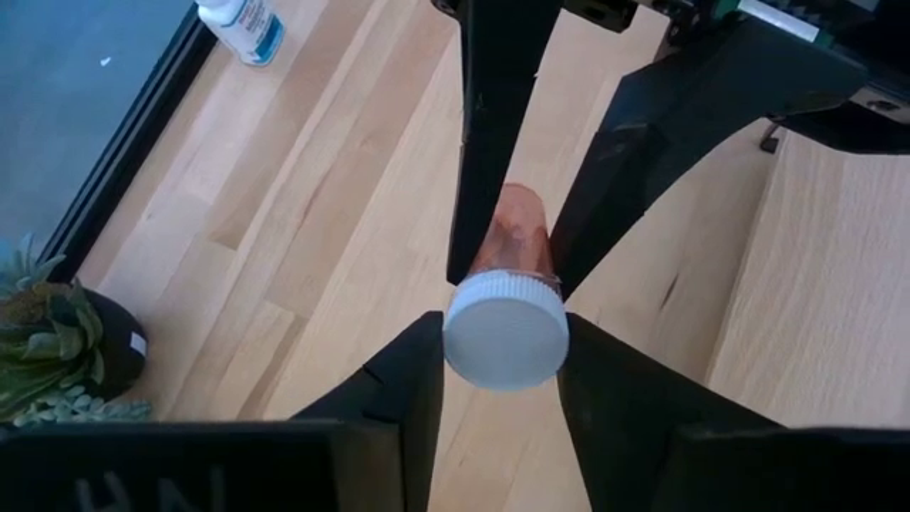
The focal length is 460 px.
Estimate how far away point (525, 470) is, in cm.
30.2
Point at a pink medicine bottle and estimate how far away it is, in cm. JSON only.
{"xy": [506, 326], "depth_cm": 9.5}
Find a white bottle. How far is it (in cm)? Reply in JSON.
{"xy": [242, 20], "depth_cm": 40.3}
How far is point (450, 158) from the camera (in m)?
0.377
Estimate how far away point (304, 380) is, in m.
0.350
